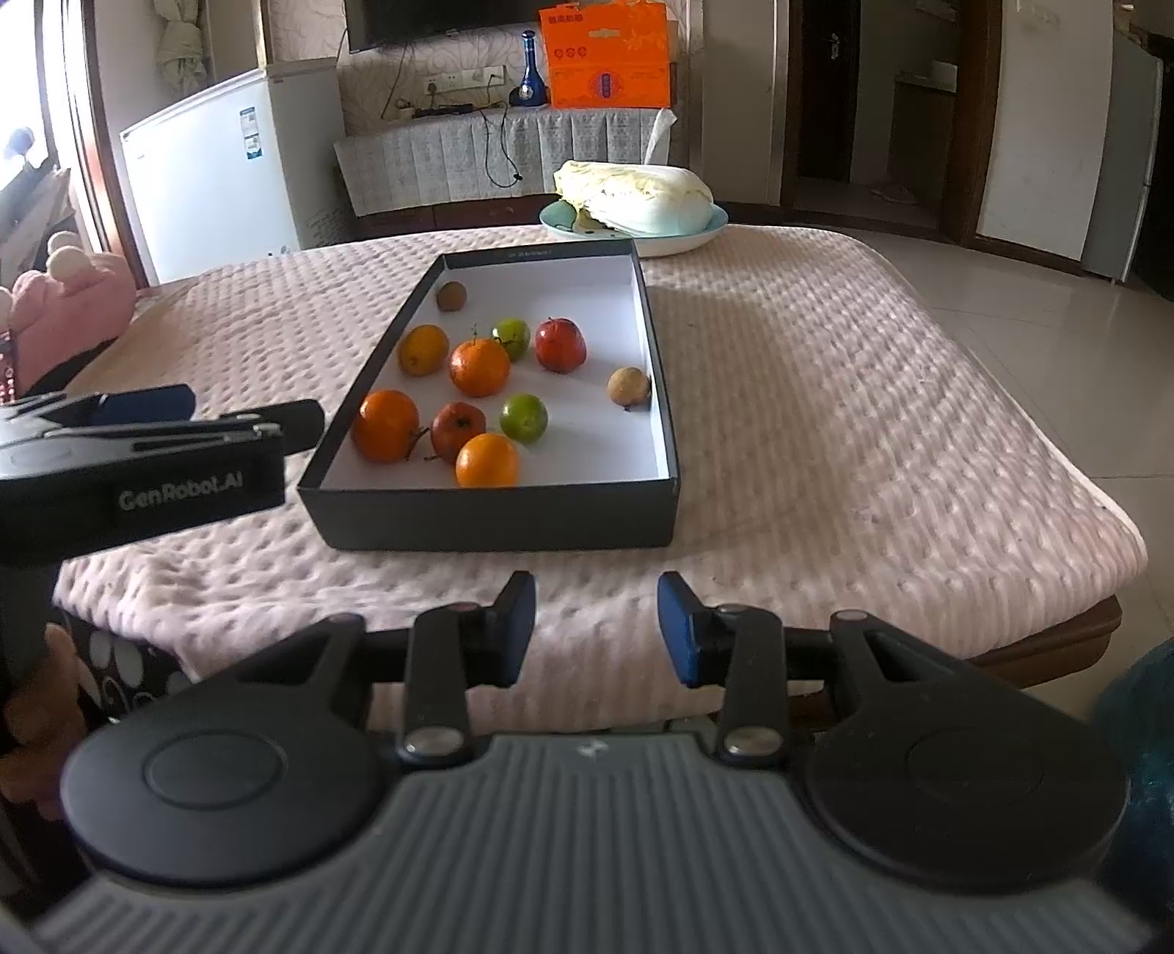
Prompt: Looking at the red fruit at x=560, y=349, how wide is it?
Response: 3.3 centimetres

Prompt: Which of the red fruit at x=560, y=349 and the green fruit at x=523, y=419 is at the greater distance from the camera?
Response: the red fruit

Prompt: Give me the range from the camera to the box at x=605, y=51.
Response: 137.8 centimetres

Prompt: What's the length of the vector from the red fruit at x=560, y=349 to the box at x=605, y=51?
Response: 158.6 centimetres

